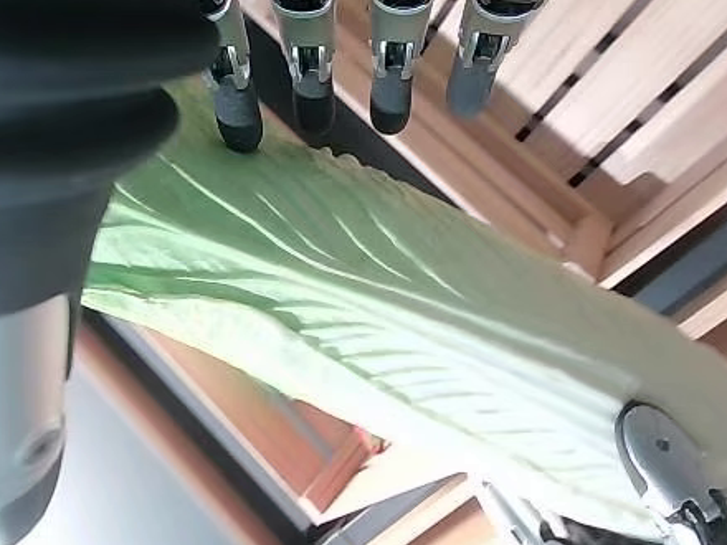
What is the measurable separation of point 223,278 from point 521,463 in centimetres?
12.0

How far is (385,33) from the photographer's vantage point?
140 millimetres

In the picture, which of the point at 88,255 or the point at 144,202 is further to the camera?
the point at 144,202

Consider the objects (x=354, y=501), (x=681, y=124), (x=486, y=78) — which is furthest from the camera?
(x=354, y=501)

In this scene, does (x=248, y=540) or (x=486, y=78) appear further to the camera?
(x=248, y=540)

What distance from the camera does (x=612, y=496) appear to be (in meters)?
0.18

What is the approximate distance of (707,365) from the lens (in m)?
0.18

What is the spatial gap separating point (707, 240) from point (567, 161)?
198 mm

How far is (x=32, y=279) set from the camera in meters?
0.06

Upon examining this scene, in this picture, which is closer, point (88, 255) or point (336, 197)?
point (88, 255)

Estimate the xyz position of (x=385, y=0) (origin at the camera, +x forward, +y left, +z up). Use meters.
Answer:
(0.134, -0.006, 0.070)

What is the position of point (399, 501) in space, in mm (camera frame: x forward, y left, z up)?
(671, -44, -288)

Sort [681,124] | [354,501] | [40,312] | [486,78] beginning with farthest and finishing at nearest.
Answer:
[354,501] → [681,124] → [486,78] → [40,312]

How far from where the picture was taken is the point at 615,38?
0.52 metres

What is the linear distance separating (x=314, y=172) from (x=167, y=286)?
0.06 metres

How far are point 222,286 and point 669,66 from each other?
520 mm

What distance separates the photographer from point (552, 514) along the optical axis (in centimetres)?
21.7

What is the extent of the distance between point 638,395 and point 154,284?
0.16 m

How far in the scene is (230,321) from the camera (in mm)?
172

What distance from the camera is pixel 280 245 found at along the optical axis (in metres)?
0.15

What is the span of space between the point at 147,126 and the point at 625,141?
584mm

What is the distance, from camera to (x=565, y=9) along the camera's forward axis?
52.6cm

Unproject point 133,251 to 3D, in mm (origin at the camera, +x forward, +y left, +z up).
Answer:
(169, 75, 7)
